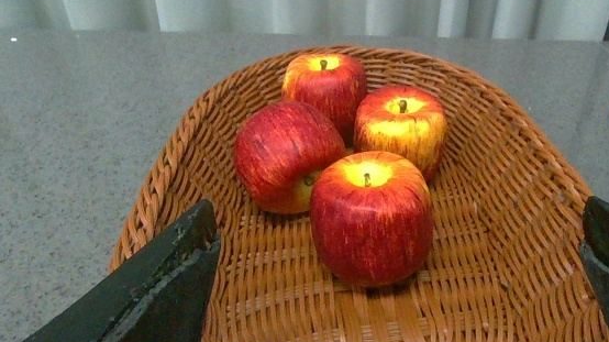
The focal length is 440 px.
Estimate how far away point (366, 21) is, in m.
0.644
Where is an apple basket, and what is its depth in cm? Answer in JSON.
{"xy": [499, 297], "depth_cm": 24.1}
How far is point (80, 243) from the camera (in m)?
0.289
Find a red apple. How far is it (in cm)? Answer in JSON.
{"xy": [401, 121], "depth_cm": 28.6}
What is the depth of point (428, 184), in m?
0.327
